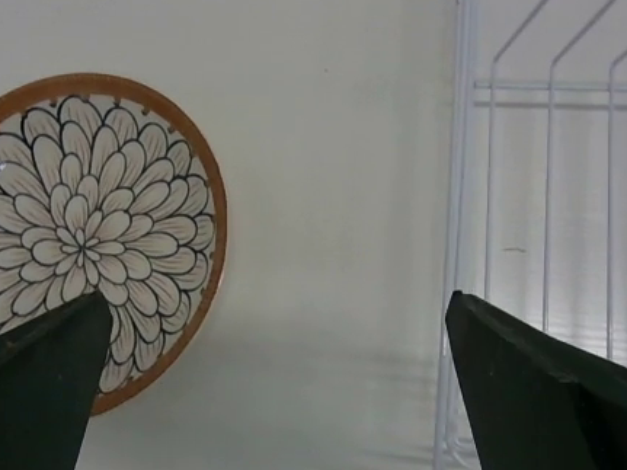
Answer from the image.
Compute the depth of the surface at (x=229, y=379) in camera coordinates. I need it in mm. 325 mm
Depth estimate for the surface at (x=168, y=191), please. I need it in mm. 345 mm
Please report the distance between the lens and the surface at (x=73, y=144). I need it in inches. 14.1 in
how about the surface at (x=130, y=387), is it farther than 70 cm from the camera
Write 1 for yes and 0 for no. 0
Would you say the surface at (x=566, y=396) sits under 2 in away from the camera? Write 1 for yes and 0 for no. 0
